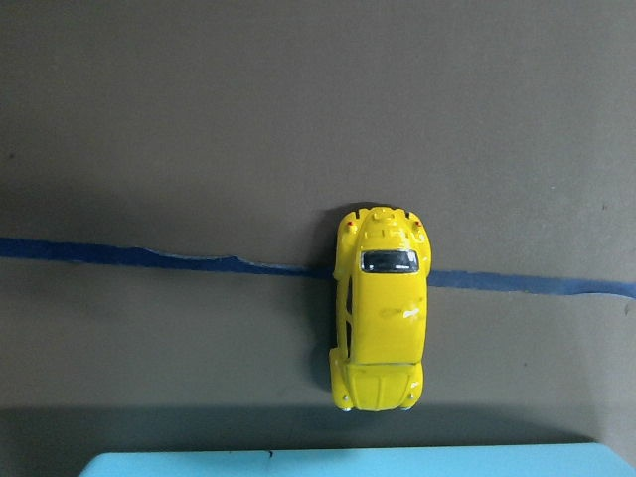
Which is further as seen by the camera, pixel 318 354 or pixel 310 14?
pixel 318 354

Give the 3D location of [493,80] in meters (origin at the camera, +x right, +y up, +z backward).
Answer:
(0.085, 0.076, -0.224)

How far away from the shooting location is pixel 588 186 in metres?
0.238

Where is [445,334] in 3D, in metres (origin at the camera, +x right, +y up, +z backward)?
(0.069, -0.053, -0.251)

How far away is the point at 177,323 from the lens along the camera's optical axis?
9.47 inches

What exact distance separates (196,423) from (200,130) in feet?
0.518

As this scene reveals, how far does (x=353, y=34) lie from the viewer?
0.215 m

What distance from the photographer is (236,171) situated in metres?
0.226

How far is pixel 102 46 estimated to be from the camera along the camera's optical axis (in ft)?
0.690

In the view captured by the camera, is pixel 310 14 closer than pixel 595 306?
Yes

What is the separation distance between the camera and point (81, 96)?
0.214 m

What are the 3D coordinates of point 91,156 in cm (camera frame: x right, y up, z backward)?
(-10.9, 3.9, -22.0)

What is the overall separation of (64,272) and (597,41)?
0.287 meters

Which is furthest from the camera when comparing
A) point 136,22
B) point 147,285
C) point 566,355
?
point 566,355

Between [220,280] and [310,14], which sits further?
[220,280]

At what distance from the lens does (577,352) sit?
258 mm

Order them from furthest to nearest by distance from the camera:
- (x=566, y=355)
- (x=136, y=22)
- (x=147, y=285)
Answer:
(x=566, y=355), (x=147, y=285), (x=136, y=22)

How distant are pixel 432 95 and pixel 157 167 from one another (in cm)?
13.8

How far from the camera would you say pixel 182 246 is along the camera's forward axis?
0.232 metres

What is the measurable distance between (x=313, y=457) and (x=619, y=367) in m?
0.182

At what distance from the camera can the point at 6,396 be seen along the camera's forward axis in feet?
0.798

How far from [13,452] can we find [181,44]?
0.235 metres

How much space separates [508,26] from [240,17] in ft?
0.415
